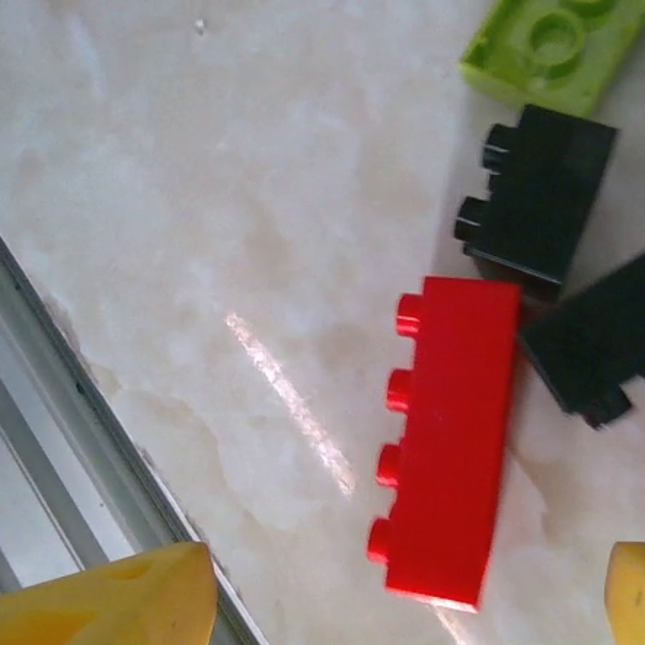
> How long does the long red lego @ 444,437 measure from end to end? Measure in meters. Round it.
0.06m end to end.
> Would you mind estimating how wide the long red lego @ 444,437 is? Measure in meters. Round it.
About 0.02m, judging by the image.
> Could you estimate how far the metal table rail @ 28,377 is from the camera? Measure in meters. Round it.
It's about 0.17m away.
